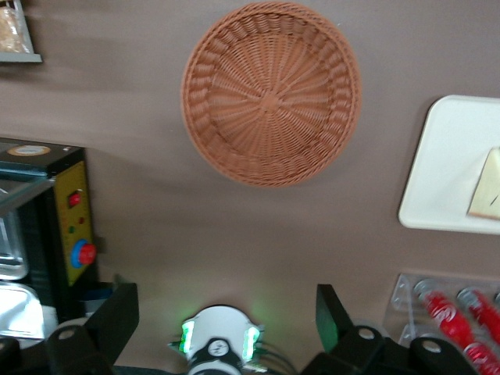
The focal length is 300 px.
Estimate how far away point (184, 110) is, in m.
0.505
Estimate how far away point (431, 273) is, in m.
0.693
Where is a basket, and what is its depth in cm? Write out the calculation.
Location: (271, 87)
Opposite edges: (181, 94), (360, 94)
Size in the image = 360 - 181 = 179 px
Physical size ≈ 28.9 cm
Depth = focal length × physical size / size in the image = 300 × 28.9 / 179 = 48.4 cm
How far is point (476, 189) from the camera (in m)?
0.607
